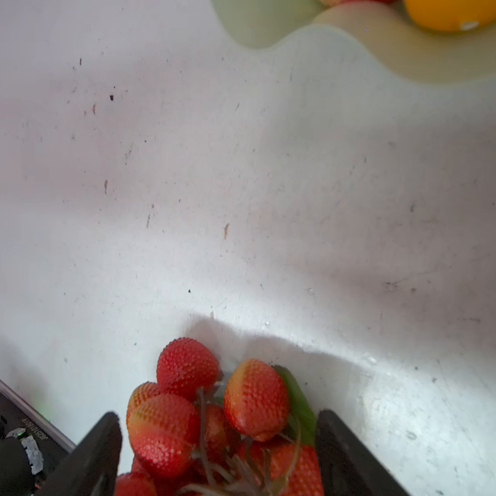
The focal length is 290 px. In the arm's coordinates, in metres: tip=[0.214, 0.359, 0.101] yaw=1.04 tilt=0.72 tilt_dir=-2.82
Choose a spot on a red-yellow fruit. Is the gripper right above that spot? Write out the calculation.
Red-yellow fruit: pixel (254, 395)
Where the gripper would land: (298, 348)
Error right in the image ≈ -0.012 m
Error up in the image ≈ -0.015 m
Image right, in the arm's axes = (cos(yaw), sin(yaw)) = (cos(1.04), sin(1.04)) = (0.506, 0.862)
Image up, in the arm's axes = (-sin(yaw), cos(yaw)) = (-0.862, 0.506)
Move = error right * image right + error up * image up = -0.012 * (0.506, 0.862) + (-0.015) * (-0.862, 0.506) = (0.007, -0.018) m
New position = tip + move = (0.214, 0.359) + (0.007, -0.018) = (0.221, 0.341) m
Length of the move = sqrt(0.007^2 + (-0.018)^2) = 0.019 m
Lined up (within 0.02 m)? 0.019 < 0.02, so yes
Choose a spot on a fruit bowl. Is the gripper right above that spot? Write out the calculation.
Fruit bowl: pixel (429, 57)
Where the gripper would land: (298, 348)
Error right in the image ≈ 0.060 m
Error up in the image ≈ 0.136 m
Image right, in the arm's axes = (cos(yaw), sin(yaw)) = (cos(1.04), sin(1.04)) = (0.506, 0.862)
Image up, in the arm's axes = (-sin(yaw), cos(yaw)) = (-0.862, 0.506)
Move = error right * image right + error up * image up = 0.060 * (0.506, 0.862) + 0.136 * (-0.862, 0.506) = (-0.087, 0.121) m
New position = tip + move = (0.214, 0.359) + (-0.087, 0.121) = (0.127, 0.480) m
Length of the move = sqrt((-0.087)^2 + 0.121^2) = 0.149 m
Lined up (within 0.02 m)? 0.149 >= 0.02, so no
